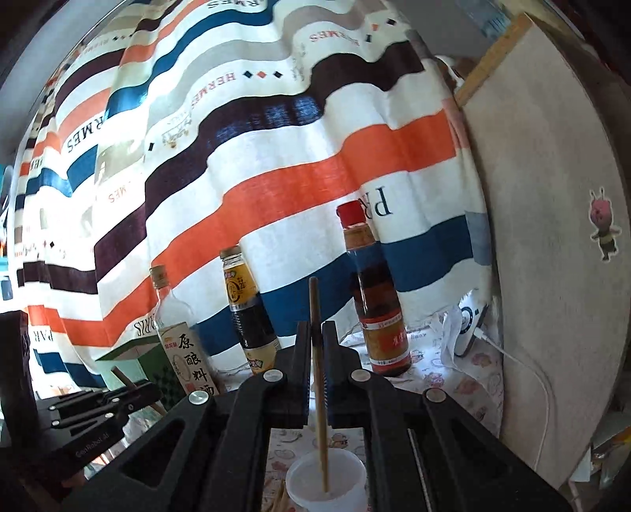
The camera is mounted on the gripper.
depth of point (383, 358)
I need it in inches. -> Approximately 12in.
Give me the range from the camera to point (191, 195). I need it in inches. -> Approximately 13in.
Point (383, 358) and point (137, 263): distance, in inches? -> Approximately 19in.
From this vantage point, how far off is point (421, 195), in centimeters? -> Approximately 28cm.
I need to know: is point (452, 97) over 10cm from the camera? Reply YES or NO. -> YES.
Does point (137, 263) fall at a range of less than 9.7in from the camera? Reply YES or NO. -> NO.
